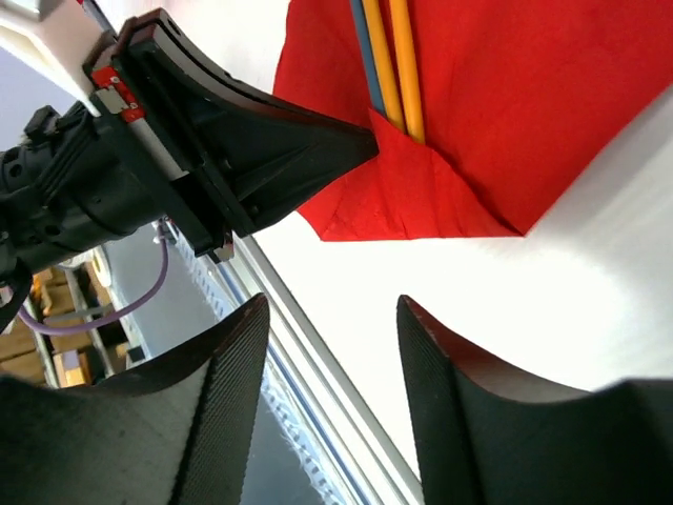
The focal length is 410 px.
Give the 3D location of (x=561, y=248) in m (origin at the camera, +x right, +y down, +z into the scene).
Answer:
(0.092, -0.001, 0.169)

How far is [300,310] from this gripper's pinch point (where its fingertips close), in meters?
0.19

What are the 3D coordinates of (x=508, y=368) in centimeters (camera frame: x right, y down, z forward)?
(3.4, 2.3, 8.1)

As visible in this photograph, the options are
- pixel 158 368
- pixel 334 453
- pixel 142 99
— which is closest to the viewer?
pixel 158 368

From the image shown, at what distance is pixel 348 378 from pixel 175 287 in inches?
13.27

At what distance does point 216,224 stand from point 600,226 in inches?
6.48

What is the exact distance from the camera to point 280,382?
38.5 cm

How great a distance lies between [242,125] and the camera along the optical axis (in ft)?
0.61

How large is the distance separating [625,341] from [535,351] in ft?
0.12

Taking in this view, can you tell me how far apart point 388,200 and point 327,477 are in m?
0.27

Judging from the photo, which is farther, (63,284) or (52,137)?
(63,284)

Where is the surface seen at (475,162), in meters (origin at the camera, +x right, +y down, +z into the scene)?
(0.062, -0.040, 0.184)

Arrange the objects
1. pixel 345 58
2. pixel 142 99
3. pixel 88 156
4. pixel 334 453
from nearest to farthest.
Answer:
1. pixel 142 99
2. pixel 88 156
3. pixel 345 58
4. pixel 334 453

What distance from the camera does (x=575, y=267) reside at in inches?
6.57

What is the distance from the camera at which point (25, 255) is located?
7.40 inches

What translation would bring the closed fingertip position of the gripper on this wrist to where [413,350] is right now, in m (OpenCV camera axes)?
(0.023, 0.008, -0.041)

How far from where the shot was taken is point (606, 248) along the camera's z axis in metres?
0.16

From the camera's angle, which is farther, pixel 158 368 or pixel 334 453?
pixel 334 453

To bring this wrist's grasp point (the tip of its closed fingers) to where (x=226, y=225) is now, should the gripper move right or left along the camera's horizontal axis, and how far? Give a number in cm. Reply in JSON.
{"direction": "left", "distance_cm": 5.3}

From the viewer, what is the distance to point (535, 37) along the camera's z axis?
15.1 cm

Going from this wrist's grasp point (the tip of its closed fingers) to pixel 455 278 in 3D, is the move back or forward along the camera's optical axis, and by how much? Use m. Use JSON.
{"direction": "forward", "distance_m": 0.063}

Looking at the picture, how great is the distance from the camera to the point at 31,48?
0.447ft

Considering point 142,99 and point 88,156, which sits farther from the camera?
point 88,156

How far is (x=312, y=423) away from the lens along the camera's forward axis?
1.173ft

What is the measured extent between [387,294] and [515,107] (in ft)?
0.42

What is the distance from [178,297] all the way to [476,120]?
0.48 meters

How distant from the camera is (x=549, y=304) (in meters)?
0.18
